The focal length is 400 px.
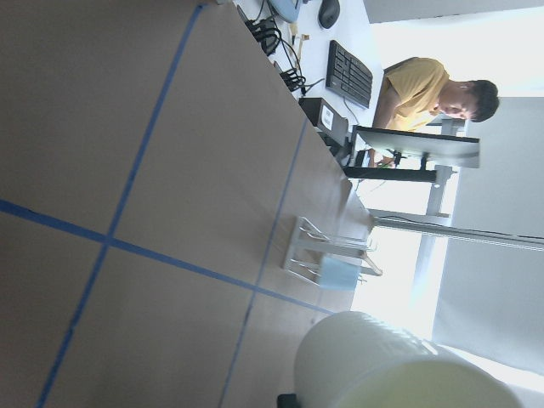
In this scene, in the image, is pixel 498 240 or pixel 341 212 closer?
pixel 341 212

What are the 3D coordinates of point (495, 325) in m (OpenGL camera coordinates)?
(1.307, -0.696, -2.306)

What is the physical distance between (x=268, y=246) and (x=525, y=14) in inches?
79.79

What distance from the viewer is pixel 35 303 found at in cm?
39.8

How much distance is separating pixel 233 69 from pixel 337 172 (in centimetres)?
57.0

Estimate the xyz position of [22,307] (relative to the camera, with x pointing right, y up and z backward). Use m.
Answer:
(-0.246, -0.099, -0.388)

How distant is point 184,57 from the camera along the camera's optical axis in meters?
0.541

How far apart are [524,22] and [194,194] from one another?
2.220 meters

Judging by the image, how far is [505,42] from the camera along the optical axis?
7.199 ft

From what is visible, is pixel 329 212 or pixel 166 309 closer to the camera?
pixel 166 309

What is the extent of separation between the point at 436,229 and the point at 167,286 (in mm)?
1149

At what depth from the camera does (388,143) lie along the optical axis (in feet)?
3.888

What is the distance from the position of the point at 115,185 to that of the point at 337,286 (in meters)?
0.548

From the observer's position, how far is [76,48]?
1.322 ft

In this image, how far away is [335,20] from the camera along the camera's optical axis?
3.794 feet

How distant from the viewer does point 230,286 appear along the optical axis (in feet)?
2.345

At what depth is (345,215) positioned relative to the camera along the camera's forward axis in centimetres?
124.7

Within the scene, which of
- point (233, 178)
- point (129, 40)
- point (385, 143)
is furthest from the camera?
point (385, 143)

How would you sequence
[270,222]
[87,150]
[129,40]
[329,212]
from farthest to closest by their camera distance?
[329,212], [270,222], [129,40], [87,150]

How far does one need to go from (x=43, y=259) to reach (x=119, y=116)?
7.03 inches

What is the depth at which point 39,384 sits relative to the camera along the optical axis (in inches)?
16.29

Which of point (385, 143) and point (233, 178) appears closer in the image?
point (233, 178)

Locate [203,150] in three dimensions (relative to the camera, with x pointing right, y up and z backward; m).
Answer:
(-0.105, 0.084, -0.600)
